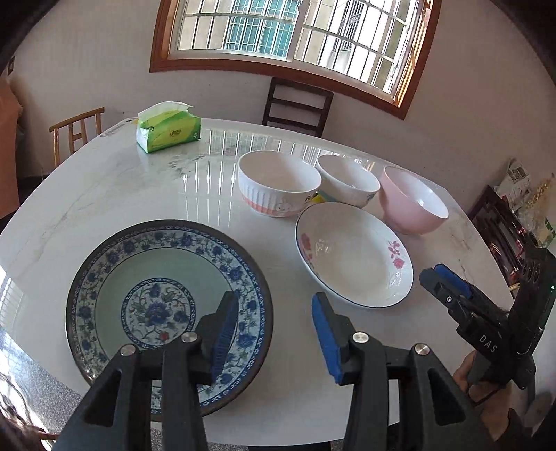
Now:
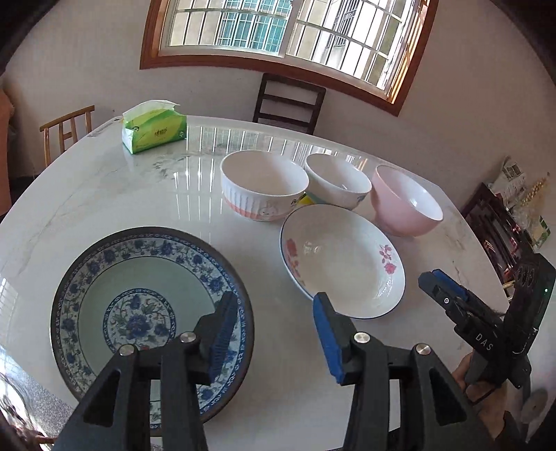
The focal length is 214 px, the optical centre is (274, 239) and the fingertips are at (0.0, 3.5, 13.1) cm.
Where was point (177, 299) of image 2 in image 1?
[197, 288]
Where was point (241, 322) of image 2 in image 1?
[260, 309]
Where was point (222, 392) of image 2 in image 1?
[242, 376]
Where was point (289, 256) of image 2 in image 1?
[304, 249]
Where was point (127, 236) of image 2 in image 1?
[146, 228]
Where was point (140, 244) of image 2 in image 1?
[160, 235]
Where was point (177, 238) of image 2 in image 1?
[197, 230]
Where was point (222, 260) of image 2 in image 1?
[241, 251]
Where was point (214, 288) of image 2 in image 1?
[234, 277]
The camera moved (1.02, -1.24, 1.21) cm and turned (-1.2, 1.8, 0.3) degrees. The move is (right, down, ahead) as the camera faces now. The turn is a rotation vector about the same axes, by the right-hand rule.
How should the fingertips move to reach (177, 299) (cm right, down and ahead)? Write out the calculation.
In image 1: (197, 288)
Lens distortion: too large to triangulate
Depth ≈ 17.6 cm
Right of the camera ≈ -8.9 cm
Down from the camera ≈ 5.5 cm
Offset = (right, down, depth) - fingertips = (-8.9, 5.5, 17.6) - (0.0, 3.5, 13.1) = (-8.9, 2.0, 4.5) cm
Is that point where the fingertips would close? no
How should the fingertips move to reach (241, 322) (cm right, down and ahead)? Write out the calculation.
In image 1: (260, 309)
Lens distortion: too large to triangulate
Depth ≈ 16.5 cm
Right of the camera ≈ -2.7 cm
Down from the camera ≈ 6.9 cm
Offset = (right, down, depth) - fingertips = (-2.7, 6.9, 16.5) - (0.0, 3.5, 13.1) = (-2.7, 3.4, 3.4) cm
Is that point where the fingertips would close? no
